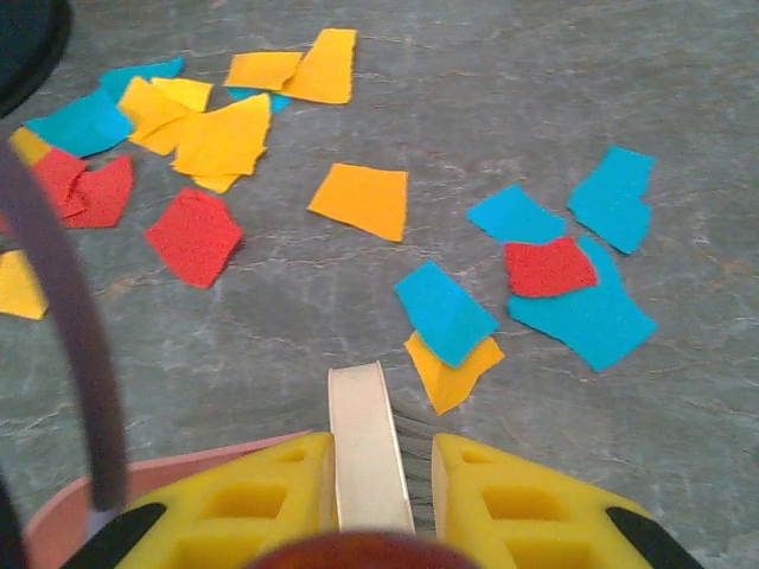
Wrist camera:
distance camera to the paper scraps	29.5 cm
true width of the paper scraps	5.9 cm
